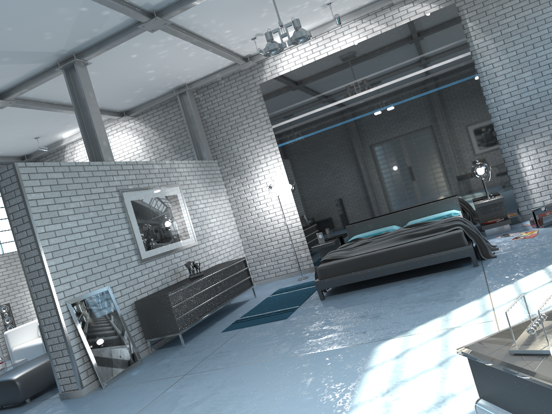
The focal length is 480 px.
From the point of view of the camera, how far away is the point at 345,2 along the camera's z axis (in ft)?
24.1

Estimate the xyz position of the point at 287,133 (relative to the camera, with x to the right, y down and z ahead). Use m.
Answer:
(0.20, -1.29, 8.42)

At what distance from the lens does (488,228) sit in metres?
6.96

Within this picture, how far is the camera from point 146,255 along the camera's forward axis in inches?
252

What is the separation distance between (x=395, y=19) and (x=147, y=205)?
16.1 feet

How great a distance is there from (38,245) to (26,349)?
11.1 ft

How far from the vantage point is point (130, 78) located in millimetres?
7782

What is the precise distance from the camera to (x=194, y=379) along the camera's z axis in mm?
4316

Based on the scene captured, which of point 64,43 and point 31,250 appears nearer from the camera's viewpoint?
point 31,250

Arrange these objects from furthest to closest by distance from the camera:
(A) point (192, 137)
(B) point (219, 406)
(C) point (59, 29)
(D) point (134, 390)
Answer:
1. (A) point (192, 137)
2. (C) point (59, 29)
3. (D) point (134, 390)
4. (B) point (219, 406)

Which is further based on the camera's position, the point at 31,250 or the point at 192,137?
the point at 192,137

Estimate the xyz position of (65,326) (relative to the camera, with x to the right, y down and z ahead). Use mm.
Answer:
(-2169, 1230, 4925)

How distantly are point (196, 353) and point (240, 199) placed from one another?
4.16 m

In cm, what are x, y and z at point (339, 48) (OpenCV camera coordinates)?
(108, -269, 810)

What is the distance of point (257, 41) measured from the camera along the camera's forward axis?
783 cm

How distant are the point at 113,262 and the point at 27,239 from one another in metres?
1.11

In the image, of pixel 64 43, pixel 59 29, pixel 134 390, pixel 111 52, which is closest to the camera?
pixel 134 390

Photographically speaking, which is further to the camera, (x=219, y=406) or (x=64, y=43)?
(x=64, y=43)

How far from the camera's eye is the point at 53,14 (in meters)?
5.21

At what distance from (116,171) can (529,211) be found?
6105 mm

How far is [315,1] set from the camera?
274 inches

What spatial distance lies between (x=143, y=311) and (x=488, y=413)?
510cm

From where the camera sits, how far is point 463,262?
578cm
